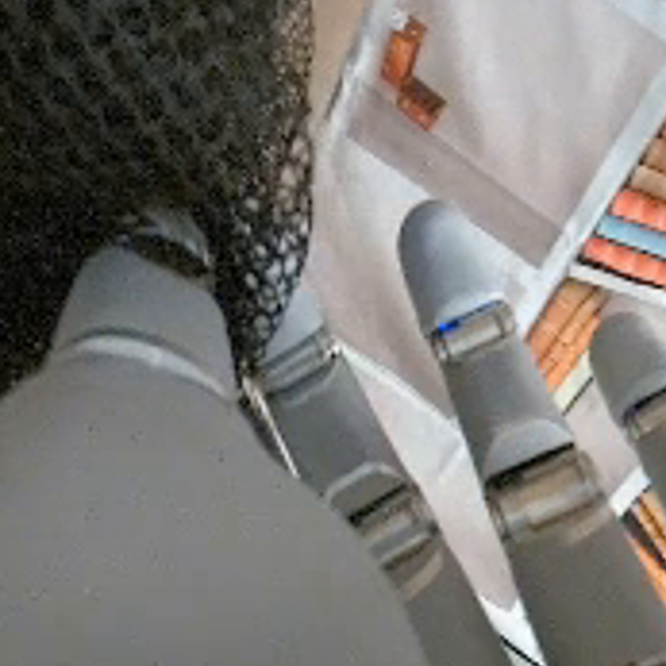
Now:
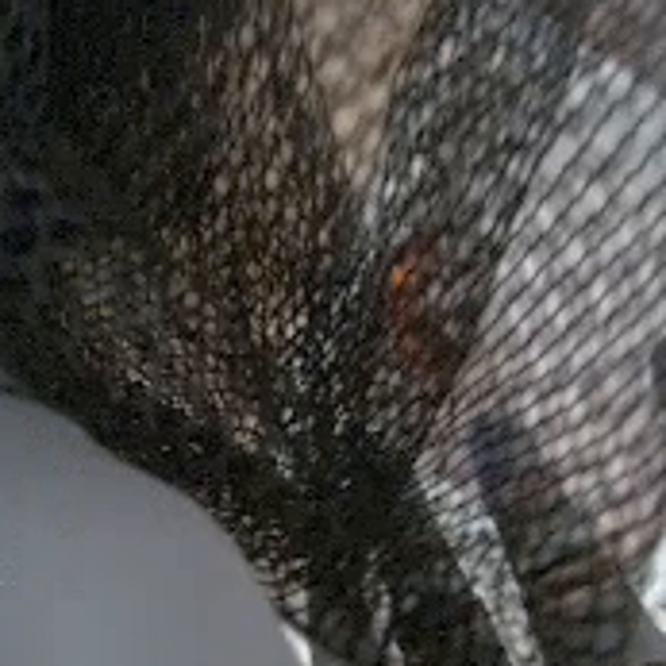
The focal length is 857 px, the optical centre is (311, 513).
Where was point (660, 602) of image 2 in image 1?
[573, 257]
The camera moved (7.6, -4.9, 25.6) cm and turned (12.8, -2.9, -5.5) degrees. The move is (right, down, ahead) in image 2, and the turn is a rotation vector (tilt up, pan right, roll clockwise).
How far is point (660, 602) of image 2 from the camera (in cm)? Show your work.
Same point in image 1: (573, 257)
Lens distortion: small, but non-square pixels can throw off triangulation
Depth ≈ 40.5 cm
